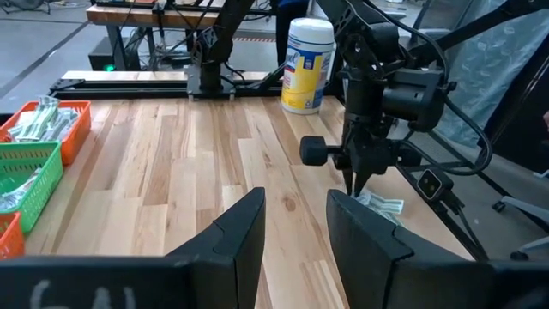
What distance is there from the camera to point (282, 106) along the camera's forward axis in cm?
74.4

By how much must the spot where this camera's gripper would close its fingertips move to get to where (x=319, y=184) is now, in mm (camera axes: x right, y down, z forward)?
(70, 33, 404)

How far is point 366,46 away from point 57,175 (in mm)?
510

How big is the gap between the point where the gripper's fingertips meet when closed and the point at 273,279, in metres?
0.288

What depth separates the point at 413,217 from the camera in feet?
1.537

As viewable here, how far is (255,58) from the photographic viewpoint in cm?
306.2

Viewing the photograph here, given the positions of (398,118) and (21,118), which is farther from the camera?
(21,118)

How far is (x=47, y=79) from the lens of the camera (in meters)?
2.491

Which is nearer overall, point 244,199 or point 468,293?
point 468,293

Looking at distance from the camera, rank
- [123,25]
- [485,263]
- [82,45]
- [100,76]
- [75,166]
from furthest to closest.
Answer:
[82,45]
[123,25]
[100,76]
[75,166]
[485,263]

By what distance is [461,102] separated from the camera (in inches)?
86.66

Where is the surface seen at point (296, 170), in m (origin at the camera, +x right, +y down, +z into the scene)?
(0.039, 0.026, 0.541)

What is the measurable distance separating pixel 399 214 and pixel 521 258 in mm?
1433

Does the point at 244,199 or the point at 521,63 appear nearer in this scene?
the point at 244,199

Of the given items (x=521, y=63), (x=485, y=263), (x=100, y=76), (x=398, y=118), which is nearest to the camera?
(x=485, y=263)

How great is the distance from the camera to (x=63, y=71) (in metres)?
2.649

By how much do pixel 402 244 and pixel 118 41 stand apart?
186.6 cm

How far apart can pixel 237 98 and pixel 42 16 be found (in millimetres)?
4882

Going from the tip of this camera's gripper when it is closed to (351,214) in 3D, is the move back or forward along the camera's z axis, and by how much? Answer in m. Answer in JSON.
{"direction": "back", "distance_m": 0.027}

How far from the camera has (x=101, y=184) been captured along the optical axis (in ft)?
1.522

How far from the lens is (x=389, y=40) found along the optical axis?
0.363m

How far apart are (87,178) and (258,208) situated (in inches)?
19.68

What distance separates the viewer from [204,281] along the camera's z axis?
0.115ft

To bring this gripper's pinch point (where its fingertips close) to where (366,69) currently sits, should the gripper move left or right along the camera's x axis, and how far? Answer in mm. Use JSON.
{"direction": "right", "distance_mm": 110}

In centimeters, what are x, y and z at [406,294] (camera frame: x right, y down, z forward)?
(2.7, 2.8, 5.6)

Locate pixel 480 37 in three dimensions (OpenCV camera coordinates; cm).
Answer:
(145.3, -85.0, 195.2)

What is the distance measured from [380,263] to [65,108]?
0.655 m
